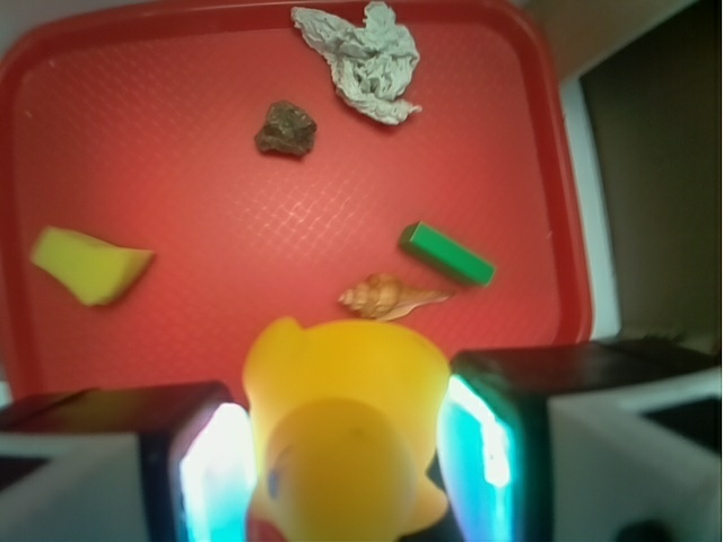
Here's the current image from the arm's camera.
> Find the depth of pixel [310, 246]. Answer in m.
~0.258 meters.
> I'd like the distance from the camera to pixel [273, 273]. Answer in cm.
~25.5 centimeters.
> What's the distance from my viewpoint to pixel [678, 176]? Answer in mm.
~233 millimeters.
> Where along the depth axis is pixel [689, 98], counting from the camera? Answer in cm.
~21.1 centimeters.
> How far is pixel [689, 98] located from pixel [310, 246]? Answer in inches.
~10.5 inches.
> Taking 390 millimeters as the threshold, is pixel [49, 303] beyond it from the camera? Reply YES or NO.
NO.
